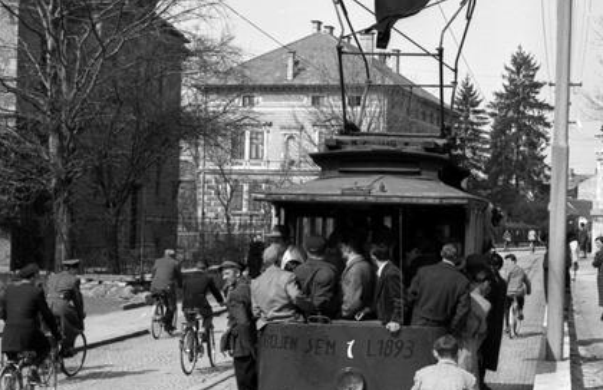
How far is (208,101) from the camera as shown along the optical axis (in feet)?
130

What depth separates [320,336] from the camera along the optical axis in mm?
9650

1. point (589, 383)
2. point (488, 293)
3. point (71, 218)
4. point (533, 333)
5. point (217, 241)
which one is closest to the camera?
point (488, 293)

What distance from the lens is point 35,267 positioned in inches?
509

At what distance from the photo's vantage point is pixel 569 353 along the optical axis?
17.0 metres

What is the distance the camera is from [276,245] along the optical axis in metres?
10.8

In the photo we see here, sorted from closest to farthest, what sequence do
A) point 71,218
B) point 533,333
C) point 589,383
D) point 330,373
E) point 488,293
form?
point 330,373 < point 488,293 < point 589,383 < point 533,333 < point 71,218

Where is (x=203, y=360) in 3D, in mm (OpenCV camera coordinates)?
(-1665, 2814, 18284)

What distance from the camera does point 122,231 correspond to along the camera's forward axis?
1688 inches

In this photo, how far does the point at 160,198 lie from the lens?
53.7 meters

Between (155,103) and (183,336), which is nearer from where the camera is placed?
(183,336)

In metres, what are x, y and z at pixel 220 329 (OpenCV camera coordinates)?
(-1.79, 2.97, 23.78)

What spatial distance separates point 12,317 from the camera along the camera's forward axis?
40.5ft

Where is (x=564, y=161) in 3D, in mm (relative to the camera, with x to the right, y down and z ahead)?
(3812, -488, 15290)

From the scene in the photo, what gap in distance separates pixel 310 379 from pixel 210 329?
7.79 metres

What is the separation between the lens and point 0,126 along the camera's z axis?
3286 cm

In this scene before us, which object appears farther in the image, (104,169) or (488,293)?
(104,169)

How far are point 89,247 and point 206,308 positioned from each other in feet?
65.5

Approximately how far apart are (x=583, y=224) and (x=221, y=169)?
31.1m

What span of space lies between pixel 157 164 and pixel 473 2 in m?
27.8

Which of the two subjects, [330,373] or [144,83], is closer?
[330,373]

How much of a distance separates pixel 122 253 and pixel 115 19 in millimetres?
8183

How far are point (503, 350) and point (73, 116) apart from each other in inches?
656
